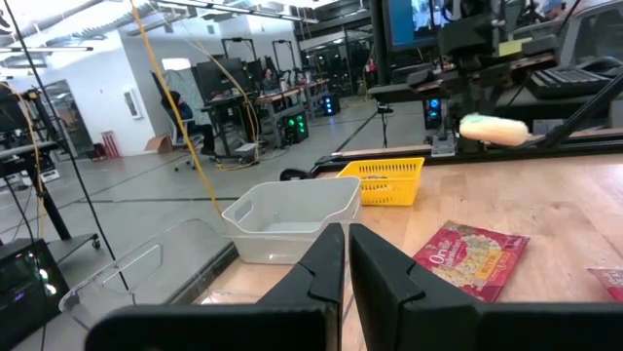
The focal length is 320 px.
<question>Could you work out the distance between the spot at 235,92 and the spot at 384,50? (in meters)</question>
<answer>3.59 meters</answer>
<question>The spot at 235,92 is further than the spot at 433,37 by how much? (in meters)</question>
<answer>3.29 meters</answer>
<question>For this image, is the camera closer to the spot at 274,84 or not, when compared with the spot at 38,319? Write 1 for yes and 0 for no.</question>
<answer>0</answer>
<question>In three-dimensional space, how far apart are the spot at 433,37 and the spot at 71,80? (in meters)</question>
<answer>6.27 meters</answer>
<question>Guess how far the spot at 71,80 is from the lens. (in meters)</question>
<answer>5.27 meters</answer>
<question>What distance is the spot at 384,50 from the camera at? (in meters)</question>
<answer>1.12 meters</answer>
<question>Find the depth of the spot at 125,52. (in meters)</question>
<answer>5.22 meters</answer>
<question>Based on this photo, what's the distance between the spot at 274,84 and the spot at 38,319? (in meters)</question>
<answer>3.84 meters</answer>
